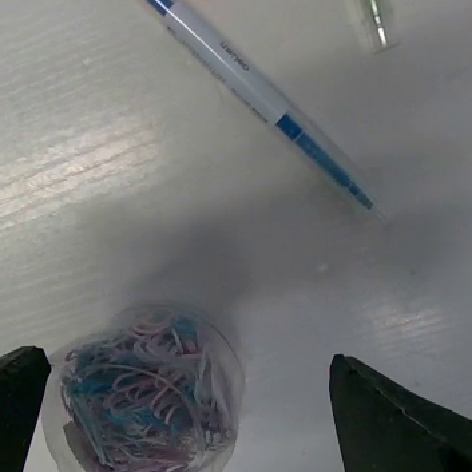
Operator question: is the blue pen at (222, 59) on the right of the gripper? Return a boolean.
True
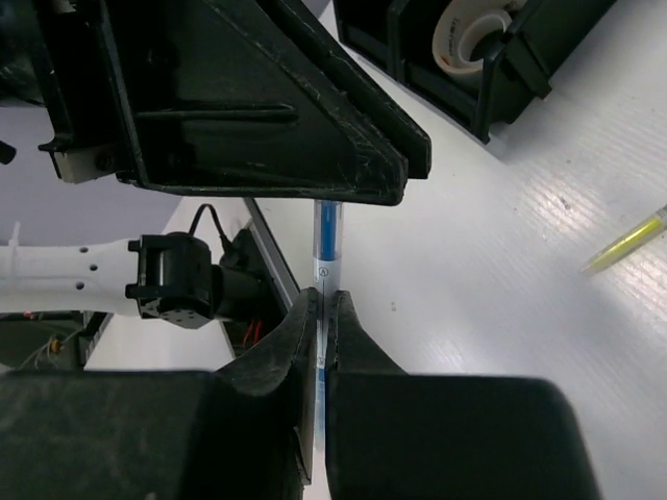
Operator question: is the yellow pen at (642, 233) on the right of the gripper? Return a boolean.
True
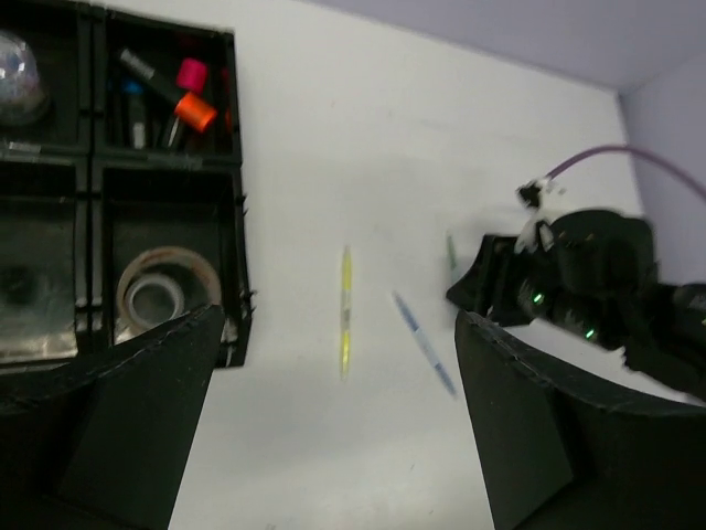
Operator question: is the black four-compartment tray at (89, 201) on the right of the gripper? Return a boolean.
False
